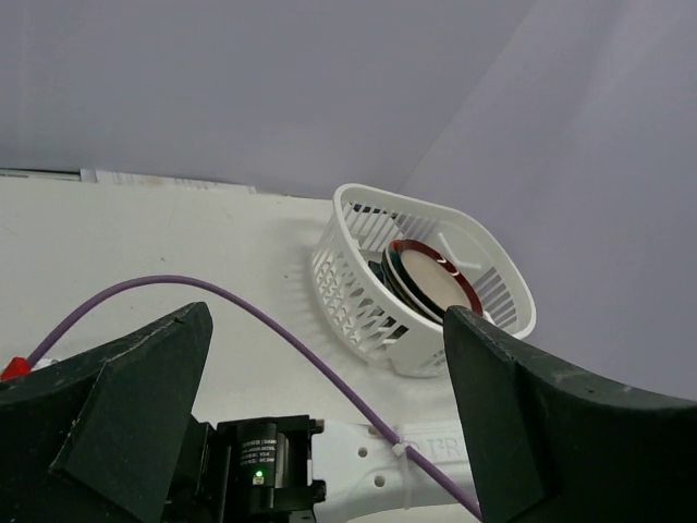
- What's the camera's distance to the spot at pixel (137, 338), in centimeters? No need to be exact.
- 11 centimeters
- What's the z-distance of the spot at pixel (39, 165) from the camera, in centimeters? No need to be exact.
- 67 centimeters
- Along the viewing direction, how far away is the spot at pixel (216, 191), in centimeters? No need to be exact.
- 82 centimeters
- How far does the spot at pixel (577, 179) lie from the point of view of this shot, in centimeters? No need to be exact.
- 80 centimeters
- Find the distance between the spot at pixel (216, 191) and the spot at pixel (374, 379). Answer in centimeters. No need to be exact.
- 46 centimeters
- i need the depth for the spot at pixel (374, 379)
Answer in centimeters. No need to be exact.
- 69 centimeters
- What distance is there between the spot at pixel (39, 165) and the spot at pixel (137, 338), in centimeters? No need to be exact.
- 73 centimeters
